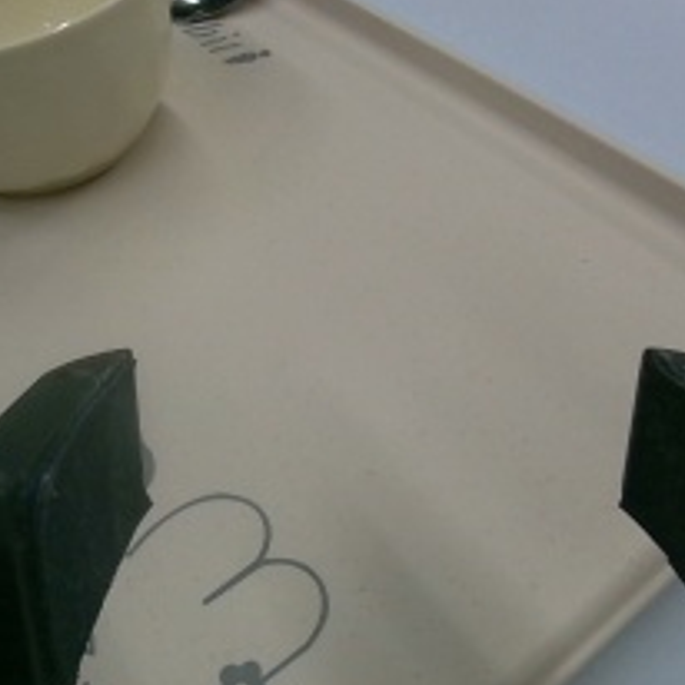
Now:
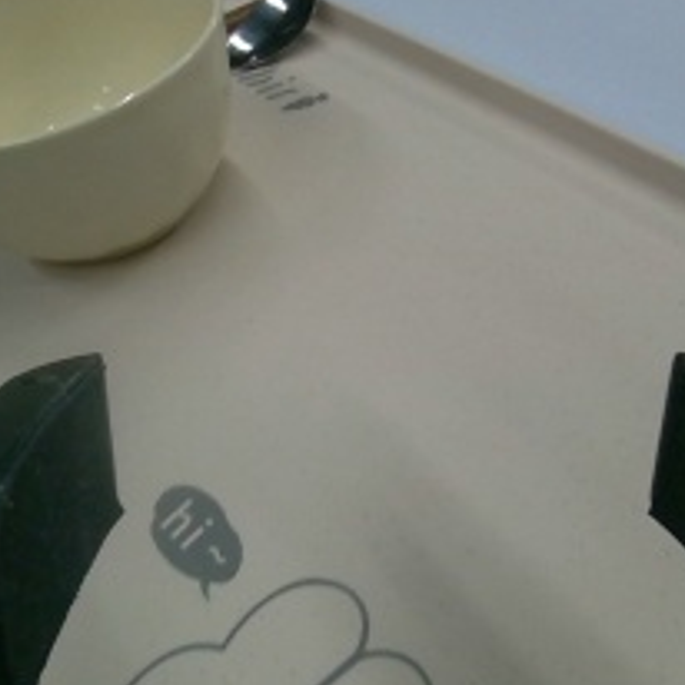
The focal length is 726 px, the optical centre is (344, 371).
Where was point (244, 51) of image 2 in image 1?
[190, 4]
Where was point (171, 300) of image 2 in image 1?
[102, 236]
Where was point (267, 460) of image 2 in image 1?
[186, 387]
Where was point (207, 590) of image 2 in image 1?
hidden
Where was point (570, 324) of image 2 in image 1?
[481, 275]
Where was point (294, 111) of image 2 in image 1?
[236, 64]
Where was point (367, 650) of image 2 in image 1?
[268, 557]
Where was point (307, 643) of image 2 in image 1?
[213, 551]
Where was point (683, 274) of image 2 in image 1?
[587, 236]
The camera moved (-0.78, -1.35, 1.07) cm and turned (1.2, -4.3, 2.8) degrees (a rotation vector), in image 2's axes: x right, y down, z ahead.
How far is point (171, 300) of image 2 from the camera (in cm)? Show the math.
Same point in image 1: (102, 236)
Lens distortion: small
Without the rotation = (102, 236) rotated by (-1.2, 4.3, -2.8) degrees = (156, 265)
Disparity in y = 265 − 300 = -35 px
Pixels from centre = 265 − 371 = -106 px
Depth = (focal length × move down − pixels from centre × move ahead) / disparity = (726 × (-1.35) − (-106) × 1.07) / (-35) = (-980.1 − (-113.42)) / (-35) = -866.68 / (-35) = 24.8 cm
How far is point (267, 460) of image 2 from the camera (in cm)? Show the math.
Same point in image 1: (186, 387)
Lens distortion: small
Without the rotation = (186, 387) rotated by (-1.2, 4.3, -2.8) degrees = (243, 408)
Disparity in y = 408 − 460 = -52 px
Pixels from centre = 408 − 371 = 37 px
Depth = (focal length × move down − pixels from centre × move ahead) / disparity = (726 × (-1.35) − 37 × 1.07) / (-52) = (-980.1 − 39.59) / (-52) = -1019.69 / (-52) = 19.6 cm
